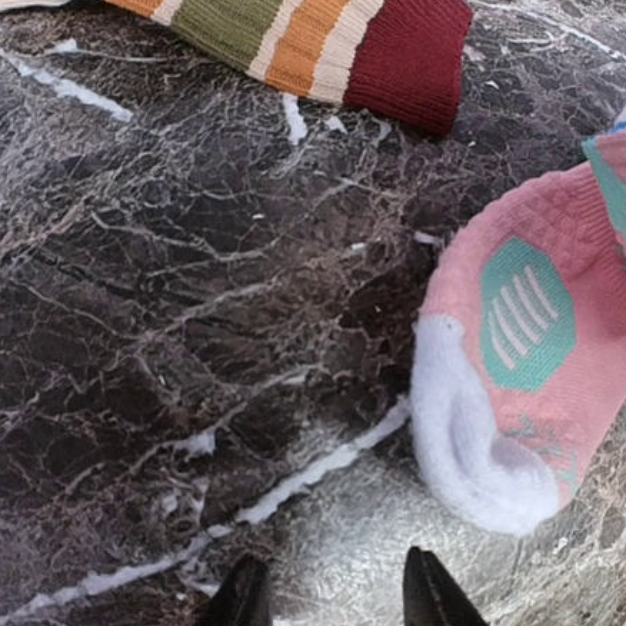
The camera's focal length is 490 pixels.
<question>How much does the wrist need to advance for the fingertips to be even with the striped sock at (372, 40)? Reply in plain English.</question>
<answer>4.7 inches more.</answer>
<question>How much does the wrist need to advance for the fingertips to be even with the pink ribbed fabric sock at (533, 335)? Reply in plain English.</question>
<answer>2.2 inches more.</answer>
<question>Estimate how far the pink ribbed fabric sock at (533, 335) sits to the left or right of the gripper tips. Reply in plain English.</question>
<answer>It's 2.2 inches to the right.</answer>
<question>How far must I translate sideways so my jaws align with the striped sock at (372, 40)? Reply in plain English.</question>
<answer>Should be 0.5 inches to the right.</answer>
<question>Is the striped sock at (372, 40) higher or lower than the gripper's aim point in the wrist camera, and by what distance? Reply in plain English.</question>
<answer>That's 4.3 inches up, gripper frame.</answer>
